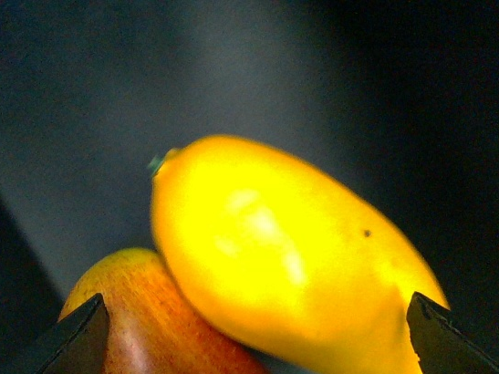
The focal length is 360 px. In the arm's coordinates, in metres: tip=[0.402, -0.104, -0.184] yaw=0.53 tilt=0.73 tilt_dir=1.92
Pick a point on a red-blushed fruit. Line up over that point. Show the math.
Red-blushed fruit: at (166, 365)
Spot straight below the gripper: (249, 304)
Offset right in the picture ≈ -0.022 m
Offset up in the picture ≈ -0.016 m
Picture right, in the arm's axes = (cos(yaw), sin(yaw)) = (cos(0.53), sin(0.53)) = (0.863, 0.506)
Picture up, in the arm's axes = (-sin(yaw), cos(yaw)) = (-0.506, 0.863)
Move = offset right × picture right + offset up × picture up = -0.022 × (0.863, 0.506) + (-0.016) × (-0.506, 0.863) = (-0.011, -0.025) m
Target = tip + move = (0.402, -0.104) + (-0.011, -0.025) = (0.391, -0.129) m
Length of the move = √((-0.011)² + (-0.025)²) = 0.027 m
Lined up already (within 0.02 m)? 0.027 ≥ 0.02, so no
